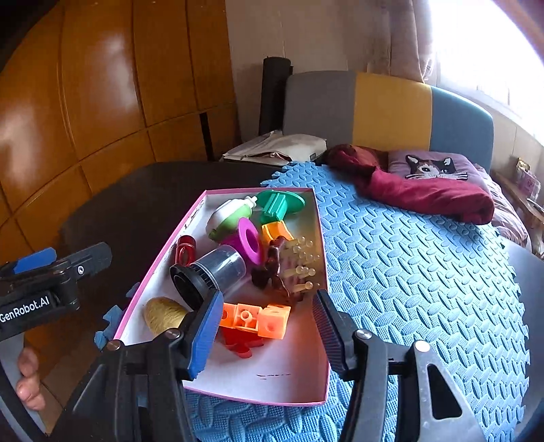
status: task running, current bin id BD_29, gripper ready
i need the depth for the spot at pixel (136, 177)
No need to be exact.
0.66 metres
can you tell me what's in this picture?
a pink-edged white bin full of colorful odds and ends sits on a bed with a textured blue cover, with black gripper fingers in front and wooden cabinets behind.
The point located at (408, 258) and the point located at (282, 269): which is further from the camera?
the point located at (408, 258)
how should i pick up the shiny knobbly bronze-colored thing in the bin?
close the gripper slowly around its body and lift gently, since the bumpy surface could slip.
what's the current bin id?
the current bin id is BD_29.
The orange block located at (255, 320) and the point located at (207, 277): which one is nearer to the camera?
the orange block
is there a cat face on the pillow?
yes, there is
